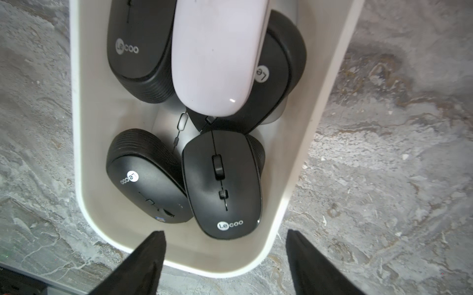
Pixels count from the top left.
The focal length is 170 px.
What side-to-side motion aligns the claw with the black mouse at [281, 59]?
(A) left by 3.3 centimeters (B) right by 3.3 centimeters
=> B
Estimate how far the white mouse at [215, 50] sits to the left or right of the gripper tips. Report lengths in centimetres.
=> left by 0.7 centimeters
Give the along-axis distance from the fingertip plane to the black mouse at [281, 59].
(A) 5.4 centimeters (B) 11.5 centimeters
=> A
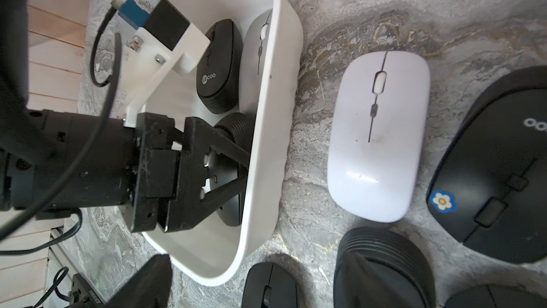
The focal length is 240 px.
What side-to-side motion aligns the claw with the black Lecoo mouse at [220, 68]?
(A) left by 4.0 centimeters (B) right by 4.0 centimeters
=> A
Estimate how far the grey mouse at [256, 53] sits to the left or right of the gripper tips. Report lengths in centimetres.
=> left by 0.3 centimeters
Give the along-axis distance from the fingertip plane to the black Lecoo mouse at [220, 68].
(A) 12.8 centimeters (B) 9.1 centimeters (C) 18.0 centimeters
=> C
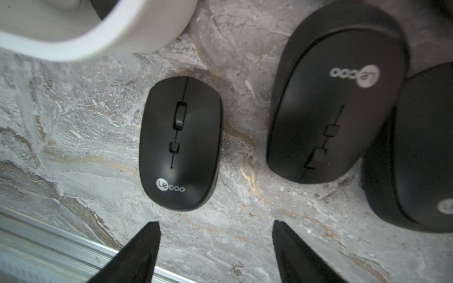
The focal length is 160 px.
What side-to-side motion aligns the claw with the black mouse at [180, 144]?
(A) left by 2.5 centimeters (B) right by 2.5 centimeters
=> A
Give the along-axis distance from the fingertip plane to the black mouse at [180, 144].
(A) 1.7 centimeters (B) 1.1 centimeters (C) 2.8 centimeters (D) 0.7 centimeters
=> C
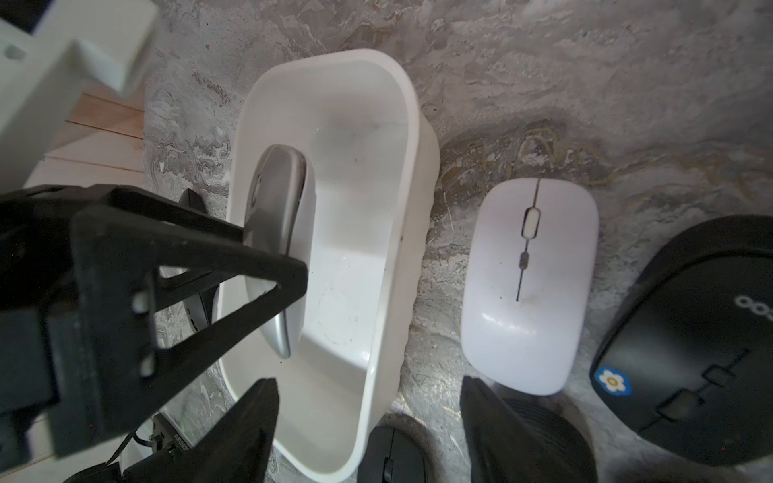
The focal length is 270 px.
What side-to-side motion aligns the claw with the flower sticker at [614, 382]?
(A) left by 11.3 centimeters (B) right by 11.3 centimeters
=> B
Give the along-axis distance from the fingertip plane to the white mouse at [528, 284].
(A) 9.6 centimeters (B) 5.2 centimeters
=> B
